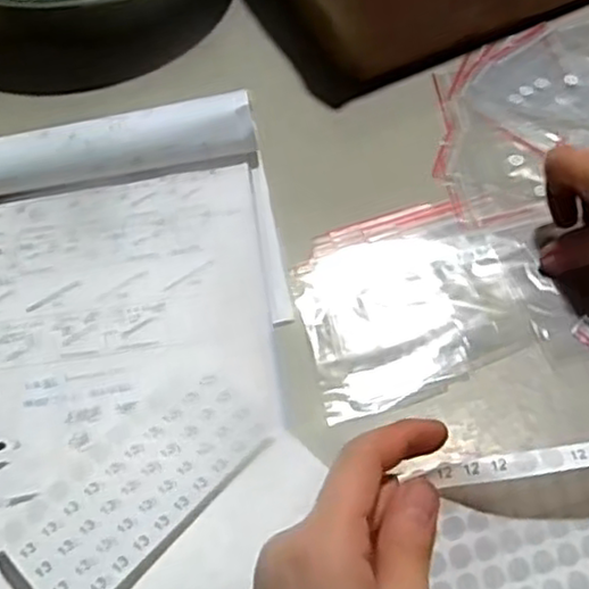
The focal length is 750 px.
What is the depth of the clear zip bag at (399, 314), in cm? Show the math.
Edges: (304, 331), (532, 270)
Physical size ~ 14.0 cm
Size in the image = sqrt((532 - 304)**2 + (331 - 270)**2) = 236 px
Distance from the camera = focal length * physical size / size in the image = 750 * 14.0 / 236 = 44.5 cm
